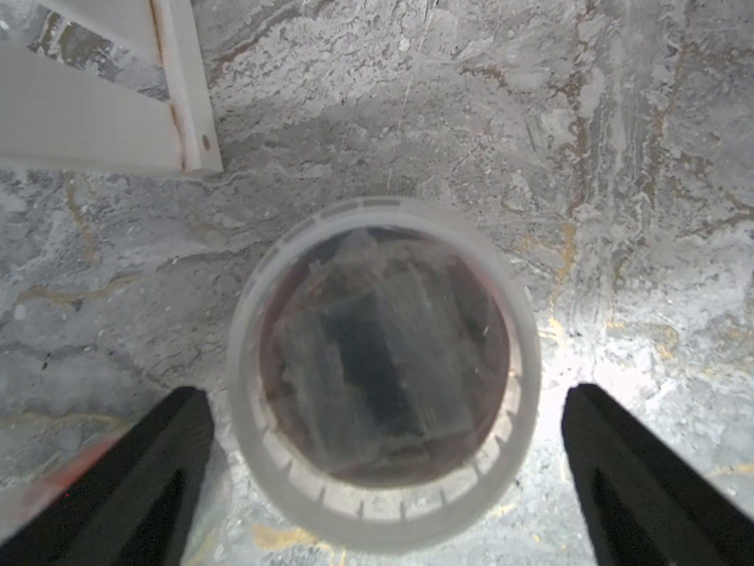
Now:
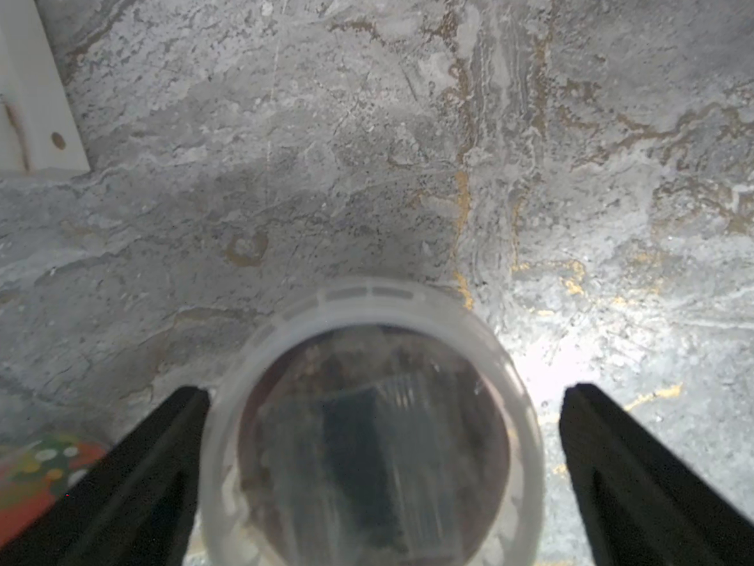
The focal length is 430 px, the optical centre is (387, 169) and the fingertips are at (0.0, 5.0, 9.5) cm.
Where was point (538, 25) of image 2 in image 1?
[659, 97]
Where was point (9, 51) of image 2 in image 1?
[179, 56]
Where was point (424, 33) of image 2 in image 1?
[550, 89]
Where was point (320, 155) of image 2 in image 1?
[437, 189]
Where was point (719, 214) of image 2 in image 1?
out of view
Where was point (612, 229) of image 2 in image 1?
[708, 302]
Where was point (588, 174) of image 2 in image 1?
[691, 246]
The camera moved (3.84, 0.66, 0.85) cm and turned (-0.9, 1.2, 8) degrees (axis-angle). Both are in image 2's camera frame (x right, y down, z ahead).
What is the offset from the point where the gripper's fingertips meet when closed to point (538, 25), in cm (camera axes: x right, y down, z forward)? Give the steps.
Same point in image 1: (659, 97)
Lens distortion: small
Corrected for the turn = (659, 97) rotated by (0.9, -1.2, -8) degrees = (635, 55)
Parallax in x = 635 - 538 = 97 px
Pixels from centre = 635 - 387 = 248 px
Depth = (focal length * move right - pixels from centre * move ahead) / parallax = (430 * 3.84 - 248 * 0.85) / 97 = (1651.2 - 210.8) / 97 = 1440.4 / 97 = 14.8 cm
Right of the camera ≈ 5.2 cm
Down from the camera ≈ -4.6 cm
From the fingertips = (right, down, depth) - fingertips = (5.2, -4.6, 14.8) - (0.0, 5.0, 9.5) = (5.2, -9.6, 5.3) cm
Would the fingertips close on that exact spot? no
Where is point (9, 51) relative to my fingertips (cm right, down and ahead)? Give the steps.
Same point in image 1: (179, 56)
Lens distortion: small
Corrected for the turn = (179, 56) rotated by (0.9, -1.2, -8) degrees = (153, 79)
Parallax in x = 153 - 9 = 144 px
Pixels from centre = 153 - 387 = -234 px
Depth = (focal length * move right - pixels from centre * move ahead) / parallax = (430 * 3.84 - (-234) * 0.85) / 144 = (1651.2 - (-198.9)) / 144 = 1850.1 / 144 = 12.8 cm
Right of the camera ≈ -11.3 cm
Down from the camera ≈ -3.3 cm
From the fingertips = (right, down, depth) - fingertips = (-11.3, -3.3, 12.8) - (0.0, 5.0, 9.5) = (-11.3, -8.3, 3.3) cm
Would the fingertips close on that exact spot? no
